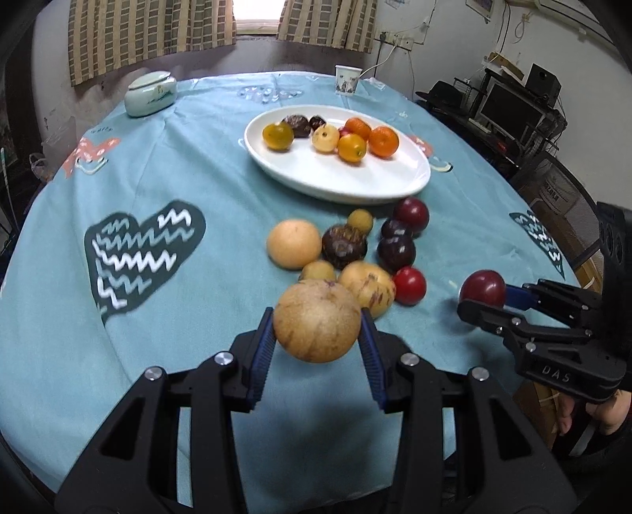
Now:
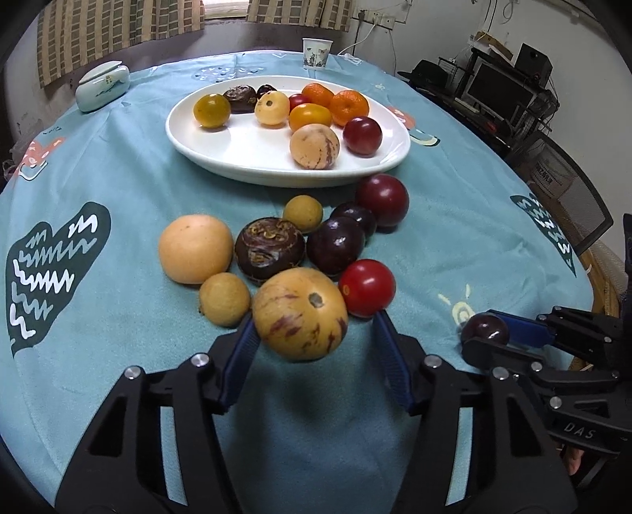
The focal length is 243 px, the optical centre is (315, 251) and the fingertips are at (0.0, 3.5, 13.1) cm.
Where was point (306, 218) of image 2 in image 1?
[365, 225]
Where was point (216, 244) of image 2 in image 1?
[313, 240]
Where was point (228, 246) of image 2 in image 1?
[319, 242]
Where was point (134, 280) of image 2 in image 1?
[239, 262]
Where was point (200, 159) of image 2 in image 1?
[281, 177]
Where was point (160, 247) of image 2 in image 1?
[269, 241]
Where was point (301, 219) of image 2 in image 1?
[362, 226]
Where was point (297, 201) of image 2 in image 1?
[357, 214]
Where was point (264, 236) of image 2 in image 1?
[344, 236]
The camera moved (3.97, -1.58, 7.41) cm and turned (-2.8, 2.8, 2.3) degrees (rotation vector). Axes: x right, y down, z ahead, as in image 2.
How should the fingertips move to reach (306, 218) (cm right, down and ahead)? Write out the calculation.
Match in image 1: (365, 225)
Lens distortion: small
Without the rotation = (365, 225) rotated by (2.8, -2.8, -2.3) degrees = (352, 211)
Parallax in x = 352 - 306 = 46 px
Pixels from centre = 352 - 315 = 37 px
Depth = (focal length · move right - pixels from centre · move ahead) / parallax = (243 · 3.97 - 37 · 7.41) / 46 = (964.71 - 274.17) / 46 = 690.54 / 46 = 15.0 cm
Right of the camera = (x - centre x) · depth / focal length = (306 - 315) · 15.0 / 243 = -0.6 cm
Down from the camera = (y - centre y) · depth / focal length = (218 - 251) · 15.0 / 243 = -2.0 cm
Offset = (right, down, depth) - fingertips = (-0.6, -2.0, 15.0) - (0.0, 3.5, 13.1) = (-0.6, -5.5, 1.9) cm
Between the fingers? no
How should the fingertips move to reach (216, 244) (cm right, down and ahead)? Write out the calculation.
Match in image 1: (313, 240)
Lens distortion: too large to triangulate
Depth ≈ 11.7 cm
Right of the camera ≈ -5.1 cm
Down from the camera ≈ -0.4 cm
Offset = (right, down, depth) - fingertips = (-5.1, -0.4, 11.7) - (0.0, 3.5, 13.1) = (-5.1, -3.9, -1.4) cm
Between the fingers? no
